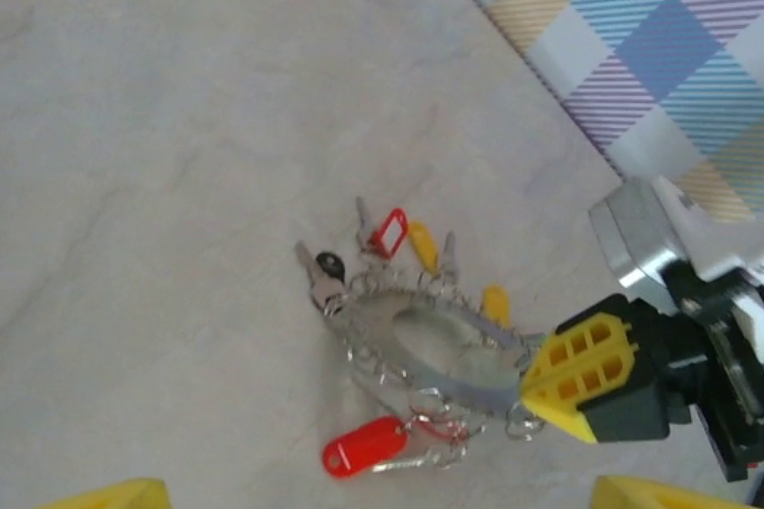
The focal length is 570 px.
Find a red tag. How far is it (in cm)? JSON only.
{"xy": [377, 441], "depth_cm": 31.4}
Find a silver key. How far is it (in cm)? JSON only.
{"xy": [326, 288], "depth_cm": 37.7}
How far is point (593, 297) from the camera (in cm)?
53.8
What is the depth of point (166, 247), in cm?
33.3
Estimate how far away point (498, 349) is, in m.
0.405
